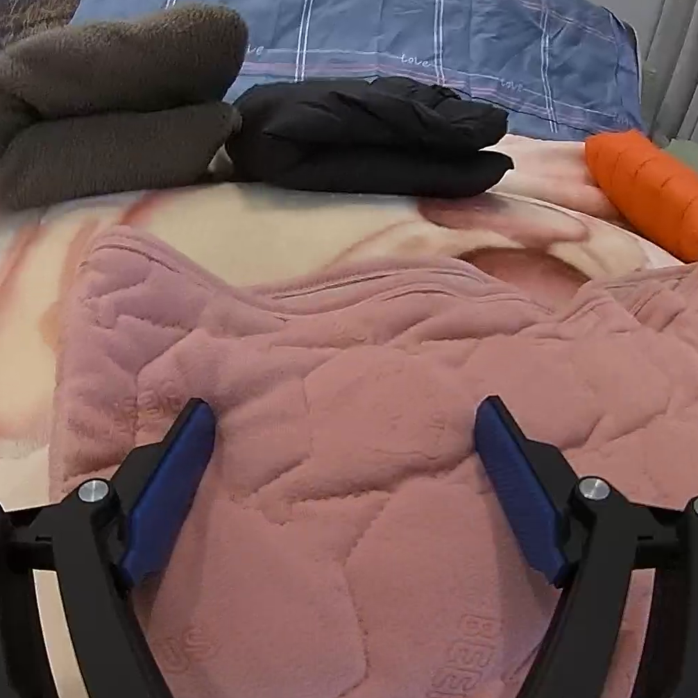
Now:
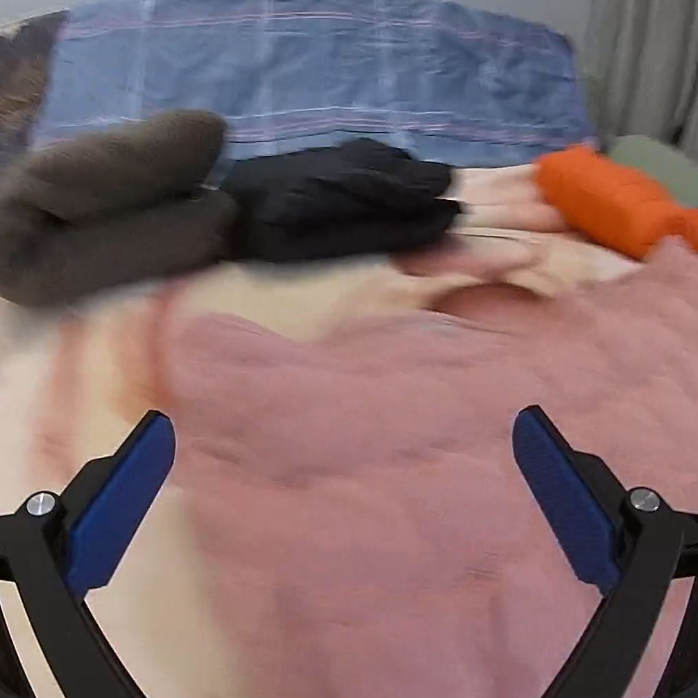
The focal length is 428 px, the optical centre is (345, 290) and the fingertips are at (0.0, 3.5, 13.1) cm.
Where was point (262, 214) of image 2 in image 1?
[270, 125]
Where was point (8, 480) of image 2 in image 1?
out of view
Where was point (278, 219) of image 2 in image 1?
[286, 130]
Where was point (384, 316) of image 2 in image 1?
[402, 259]
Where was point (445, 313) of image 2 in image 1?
[476, 271]
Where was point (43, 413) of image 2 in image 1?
out of view
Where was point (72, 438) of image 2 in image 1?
out of view
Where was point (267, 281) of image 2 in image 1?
[266, 206]
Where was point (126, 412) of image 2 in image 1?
[49, 330]
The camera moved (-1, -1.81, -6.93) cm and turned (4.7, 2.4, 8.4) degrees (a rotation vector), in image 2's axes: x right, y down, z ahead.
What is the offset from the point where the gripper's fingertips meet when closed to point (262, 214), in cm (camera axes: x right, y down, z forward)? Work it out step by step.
Same point in image 1: (270, 125)
Lens distortion: too large to triangulate
Depth by eye ≈ 35.9 cm
Right of the camera ≈ -7.1 cm
Down from the camera ≈ -6.6 cm
From the fingertips = (right, down, depth) − fingertips = (-7.1, -6.6, 35.9) − (0.0, 3.5, 13.1) = (-7.1, -10.1, 22.8) cm
Between the fingers? no
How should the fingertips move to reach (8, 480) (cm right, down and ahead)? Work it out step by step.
Same point in image 1: out of view, so can't triangulate
Depth by eye ≈ 18.0 cm
Right of the camera ≈ -20.6 cm
Down from the camera ≈ 11.7 cm
From the fingertips = (right, down, depth) − fingertips = (-20.6, 11.7, 18.0) − (0.0, 3.5, 13.1) = (-20.6, 8.2, 4.9) cm
Between the fingers? no
